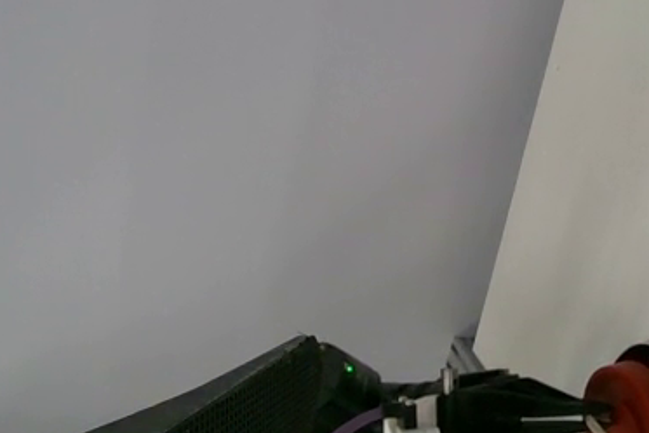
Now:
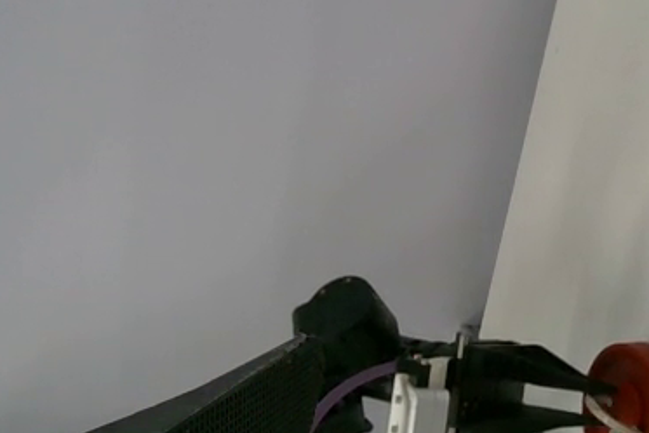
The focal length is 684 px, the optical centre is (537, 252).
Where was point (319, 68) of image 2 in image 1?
[323, 78]
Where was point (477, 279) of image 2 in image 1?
[473, 291]
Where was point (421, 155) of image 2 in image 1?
[421, 167]
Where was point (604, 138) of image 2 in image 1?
[606, 154]
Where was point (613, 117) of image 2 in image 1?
[615, 134]
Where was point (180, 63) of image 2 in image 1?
[185, 69]
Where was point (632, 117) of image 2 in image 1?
[634, 134]
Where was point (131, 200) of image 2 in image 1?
[130, 205]
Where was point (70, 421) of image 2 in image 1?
[58, 426]
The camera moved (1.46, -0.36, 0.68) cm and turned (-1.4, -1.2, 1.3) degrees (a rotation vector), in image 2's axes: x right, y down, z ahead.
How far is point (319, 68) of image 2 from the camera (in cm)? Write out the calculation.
Same point in image 1: (323, 78)
Lens distortion: small
Corrected for the turn = (323, 78) rotated by (1.4, 1.2, -1.3) degrees = (333, 66)
Disparity in x = 333 - 319 = 14 px
Pixels from centre = 333 - 537 = -204 px
Depth = (focal length · move right - pixels from centre · move ahead) / disparity = (684 · 1.46 - (-204) · 0.68) / 14 = (998.64 - (-138.72)) / 14 = 1137.36 / 14 = 81.2 cm
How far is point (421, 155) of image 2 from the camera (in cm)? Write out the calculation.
Same point in image 1: (421, 167)
Lens distortion: small
Corrected for the turn = (421, 167) rotated by (1.4, 1.2, -1.3) degrees = (433, 153)
Disparity in x = 433 - 421 = 12 px
Pixels from centre = 433 - 537 = -104 px
Depth = (focal length · move right - pixels from centre · move ahead) / disparity = (684 · 1.46 - (-104) · 0.68) / 12 = (998.64 - (-70.72)) / 12 = 1069.36 / 12 = 89.1 cm
